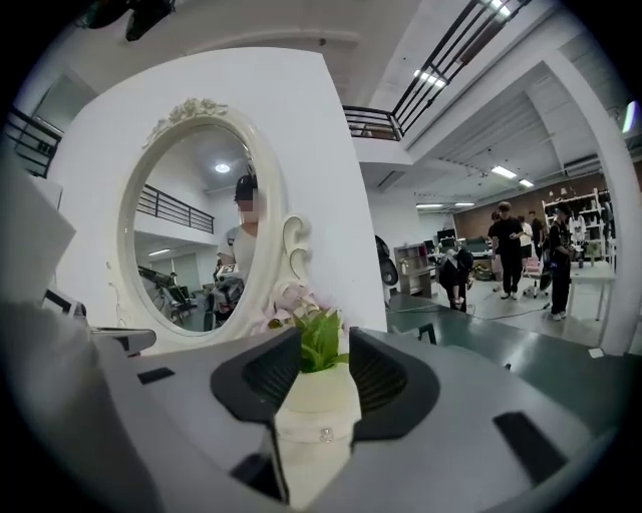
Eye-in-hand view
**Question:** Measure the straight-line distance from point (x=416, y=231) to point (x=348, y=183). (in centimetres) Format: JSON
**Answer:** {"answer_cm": 395.5}

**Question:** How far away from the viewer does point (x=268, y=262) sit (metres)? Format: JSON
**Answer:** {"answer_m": 0.268}

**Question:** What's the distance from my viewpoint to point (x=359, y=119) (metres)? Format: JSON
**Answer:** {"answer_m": 2.071}

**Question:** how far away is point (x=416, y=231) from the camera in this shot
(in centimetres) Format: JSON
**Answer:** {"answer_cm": 355.3}

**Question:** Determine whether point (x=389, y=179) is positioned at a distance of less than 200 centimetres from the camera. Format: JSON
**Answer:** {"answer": false}

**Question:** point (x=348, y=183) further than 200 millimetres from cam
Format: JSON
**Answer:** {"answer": true}

